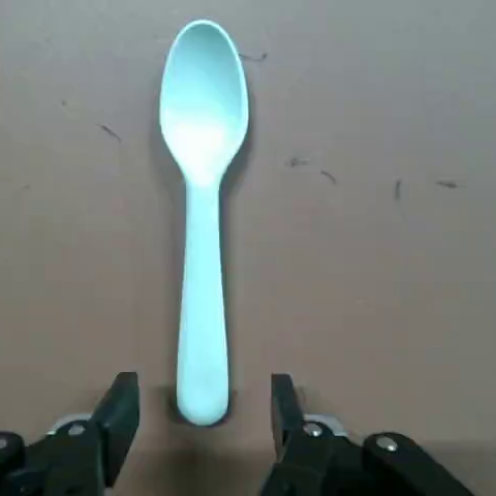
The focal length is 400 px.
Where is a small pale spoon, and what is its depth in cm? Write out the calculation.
Pixel: (202, 216)
Opposite edges: (204, 20), (204, 425)
Size in pixels = 425 - 20 = 405 px
True size ≈ 15.5 cm
Distance from the camera = focal length * true size / size in pixels = 400 * 15.5 / 405 = 15.3 cm
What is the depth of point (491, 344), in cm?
16.4
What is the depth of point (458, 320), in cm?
16.3
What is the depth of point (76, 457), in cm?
9.2
